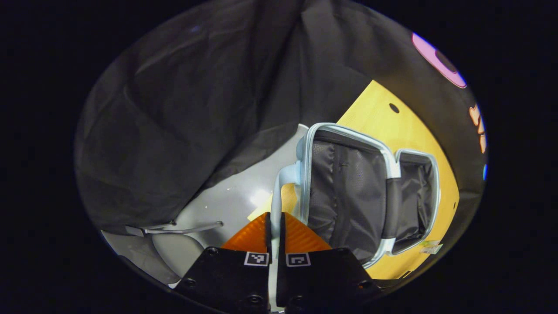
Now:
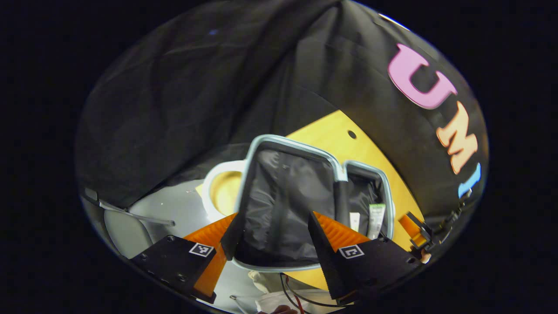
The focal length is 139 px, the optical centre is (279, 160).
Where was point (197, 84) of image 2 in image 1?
[203, 84]
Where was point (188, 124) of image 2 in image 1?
[210, 127]
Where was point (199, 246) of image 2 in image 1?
on the gripper
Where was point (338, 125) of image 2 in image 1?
[378, 99]
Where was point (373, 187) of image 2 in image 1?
[423, 171]
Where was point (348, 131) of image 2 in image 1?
[390, 105]
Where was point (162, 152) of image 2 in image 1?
[192, 163]
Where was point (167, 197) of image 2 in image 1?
[209, 199]
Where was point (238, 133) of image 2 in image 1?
[266, 118]
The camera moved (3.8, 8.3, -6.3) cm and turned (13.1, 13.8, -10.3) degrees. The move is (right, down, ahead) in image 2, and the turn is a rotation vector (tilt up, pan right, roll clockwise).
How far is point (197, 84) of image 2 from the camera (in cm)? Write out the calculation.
Match in image 1: (203, 84)
Lens distortion: too large to triangulate
Depth: about 36.4 cm
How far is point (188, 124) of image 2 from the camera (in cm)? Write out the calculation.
Match in image 1: (210, 127)
Lens distortion: too large to triangulate
Depth: about 48.1 cm
